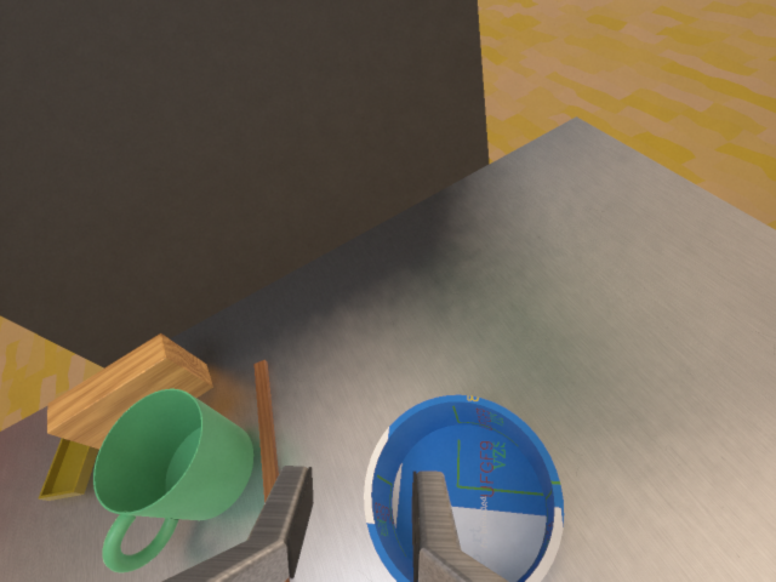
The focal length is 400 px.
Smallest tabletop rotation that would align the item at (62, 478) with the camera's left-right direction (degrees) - 84 deg
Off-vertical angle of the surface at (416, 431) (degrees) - 4 deg
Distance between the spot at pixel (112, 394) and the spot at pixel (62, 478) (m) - 0.119 meters
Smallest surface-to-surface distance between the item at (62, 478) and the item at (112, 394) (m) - 0.005 meters
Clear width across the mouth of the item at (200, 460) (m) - 0.080 meters
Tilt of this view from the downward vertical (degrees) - 38 deg
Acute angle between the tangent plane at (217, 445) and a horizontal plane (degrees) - 87 deg
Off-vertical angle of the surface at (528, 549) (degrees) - 90 deg
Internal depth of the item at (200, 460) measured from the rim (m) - 0.065 meters
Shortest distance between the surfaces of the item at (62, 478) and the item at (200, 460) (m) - 0.087 meters
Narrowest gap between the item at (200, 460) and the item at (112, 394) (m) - 0.032 meters
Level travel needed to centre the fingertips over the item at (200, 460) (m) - 0.195 meters
